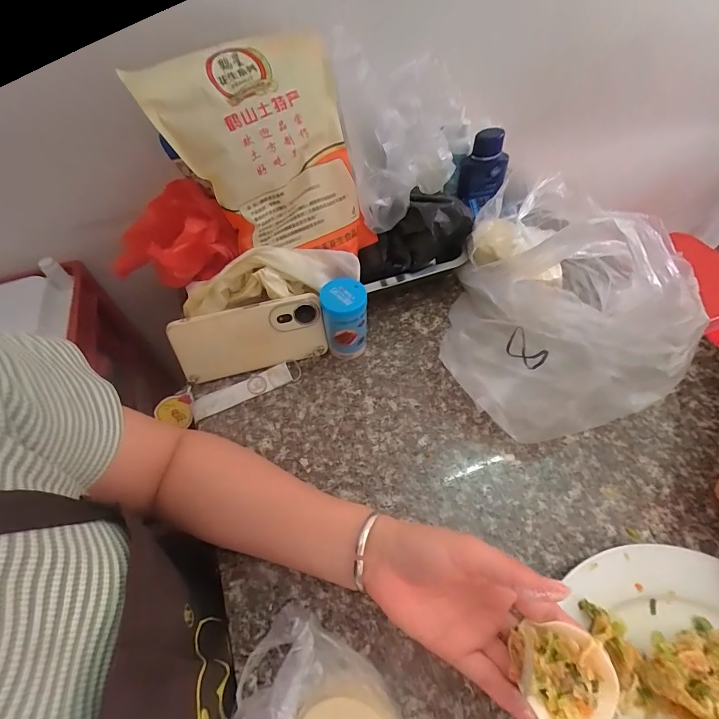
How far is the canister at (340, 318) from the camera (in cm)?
43.1
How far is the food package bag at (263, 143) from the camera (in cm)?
41.7
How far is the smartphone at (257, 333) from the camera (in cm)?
42.6
